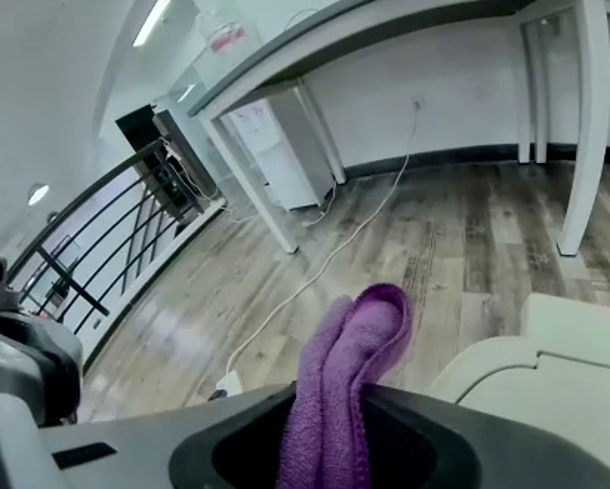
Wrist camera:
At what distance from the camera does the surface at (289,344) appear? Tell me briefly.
Looks like 672 millimetres.
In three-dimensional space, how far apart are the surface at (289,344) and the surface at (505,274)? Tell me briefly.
approx 697 millimetres
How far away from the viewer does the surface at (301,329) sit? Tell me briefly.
I'd say 700 millimetres.
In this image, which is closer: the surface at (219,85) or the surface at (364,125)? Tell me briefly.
The surface at (219,85) is closest.
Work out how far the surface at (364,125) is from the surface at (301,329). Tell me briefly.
Around 1177 millimetres, point to point.
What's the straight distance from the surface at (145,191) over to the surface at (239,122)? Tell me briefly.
2807 millimetres
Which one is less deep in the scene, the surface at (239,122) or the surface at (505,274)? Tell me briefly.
That's the surface at (505,274).
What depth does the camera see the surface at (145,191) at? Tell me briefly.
3130 millimetres from the camera.
